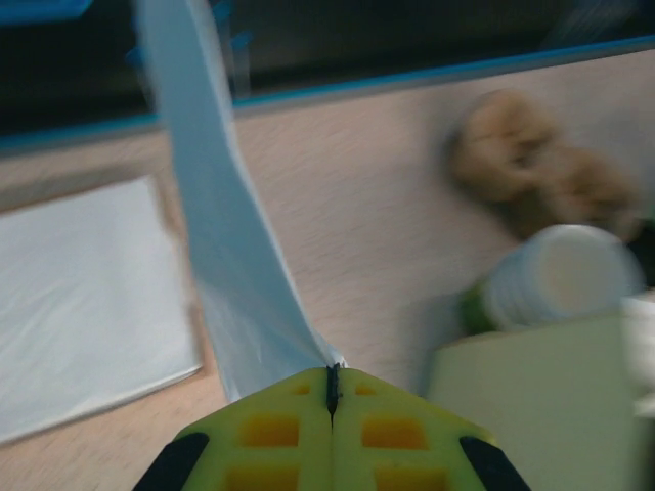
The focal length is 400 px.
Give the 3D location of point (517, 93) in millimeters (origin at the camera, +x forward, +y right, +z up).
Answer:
(464, 223, 178)

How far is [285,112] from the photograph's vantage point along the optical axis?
0.530m

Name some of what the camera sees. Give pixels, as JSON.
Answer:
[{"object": "white sheet", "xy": [220, 257]}]

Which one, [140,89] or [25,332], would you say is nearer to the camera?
[25,332]

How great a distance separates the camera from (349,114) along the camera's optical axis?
54.3 centimetres

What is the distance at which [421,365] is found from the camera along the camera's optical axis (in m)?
0.438

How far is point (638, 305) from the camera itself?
19.6 cm

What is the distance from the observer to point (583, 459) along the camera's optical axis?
0.640 feet

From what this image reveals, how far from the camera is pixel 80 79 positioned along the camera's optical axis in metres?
0.433

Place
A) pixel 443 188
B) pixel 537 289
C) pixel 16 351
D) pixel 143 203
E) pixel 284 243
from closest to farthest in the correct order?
1. pixel 537 289
2. pixel 16 351
3. pixel 143 203
4. pixel 284 243
5. pixel 443 188

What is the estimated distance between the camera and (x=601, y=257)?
1.061 feet

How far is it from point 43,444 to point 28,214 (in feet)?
0.706

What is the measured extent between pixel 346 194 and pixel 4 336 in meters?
0.368

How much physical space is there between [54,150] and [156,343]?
0.960ft

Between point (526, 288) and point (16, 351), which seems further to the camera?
point (16, 351)

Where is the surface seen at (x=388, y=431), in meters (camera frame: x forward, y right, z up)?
(0.071, 0.011, -0.033)

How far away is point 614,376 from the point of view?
0.195 meters

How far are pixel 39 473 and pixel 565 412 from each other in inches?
16.99
